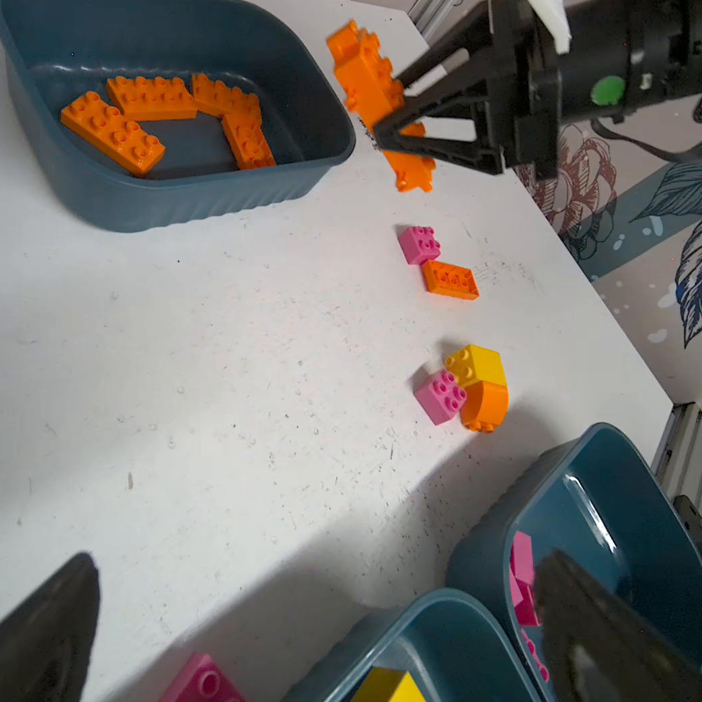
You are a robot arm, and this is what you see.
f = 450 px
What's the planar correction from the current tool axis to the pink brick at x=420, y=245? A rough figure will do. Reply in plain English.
Aligning the claw with the pink brick at x=420, y=245 in the tool frame takes 11 cm to the right and 6 cm down.

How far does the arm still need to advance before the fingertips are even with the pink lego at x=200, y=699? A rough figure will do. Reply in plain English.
That'd be 5 cm.

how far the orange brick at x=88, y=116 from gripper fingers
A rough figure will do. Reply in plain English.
About 33 cm.

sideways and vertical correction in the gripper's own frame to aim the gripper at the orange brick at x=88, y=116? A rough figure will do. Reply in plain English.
It's 16 cm to the left and 6 cm up.

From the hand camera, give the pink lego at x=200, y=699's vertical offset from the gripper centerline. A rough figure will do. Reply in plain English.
Move 15 cm down.

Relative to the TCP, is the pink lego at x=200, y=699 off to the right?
No

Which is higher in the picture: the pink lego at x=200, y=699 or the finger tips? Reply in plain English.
In the picture, the finger tips appear higher than the pink lego at x=200, y=699.

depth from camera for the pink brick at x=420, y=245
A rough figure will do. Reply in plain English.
That's 45 cm.

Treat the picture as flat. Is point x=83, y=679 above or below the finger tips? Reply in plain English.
In the picture, point x=83, y=679 is below the finger tips.

